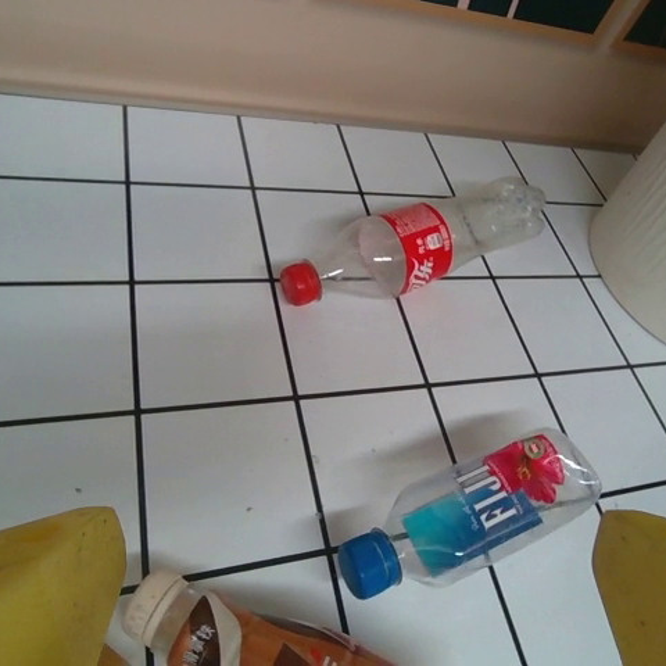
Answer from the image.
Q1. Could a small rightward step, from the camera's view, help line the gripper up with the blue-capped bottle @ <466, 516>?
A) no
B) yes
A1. B) yes

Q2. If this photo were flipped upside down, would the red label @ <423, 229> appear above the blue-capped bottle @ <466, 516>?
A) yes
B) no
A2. B) no

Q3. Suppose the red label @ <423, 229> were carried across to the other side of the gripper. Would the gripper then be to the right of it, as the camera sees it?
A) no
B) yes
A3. B) yes

